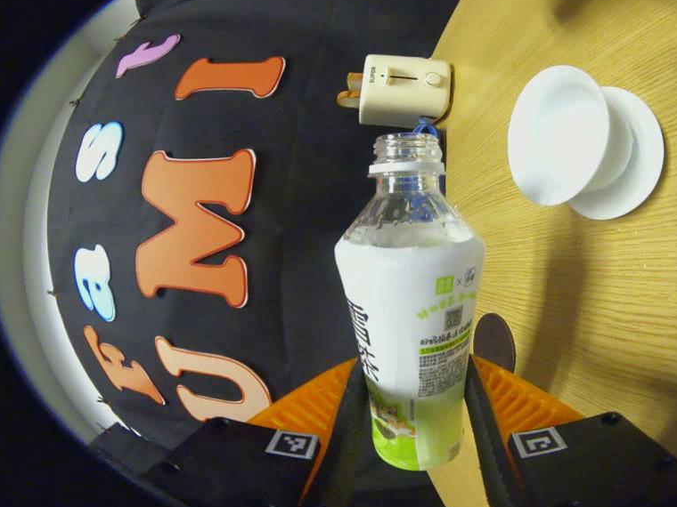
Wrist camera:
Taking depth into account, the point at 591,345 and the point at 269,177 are 62.7 centimetres apart.
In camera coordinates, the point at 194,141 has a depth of 58.9 centimetres.
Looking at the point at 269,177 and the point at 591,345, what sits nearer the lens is the point at 591,345.
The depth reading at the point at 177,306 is 61.6 centimetres.
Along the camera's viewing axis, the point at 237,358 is 61.9 centimetres out.
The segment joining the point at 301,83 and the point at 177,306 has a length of 65.2 centimetres.
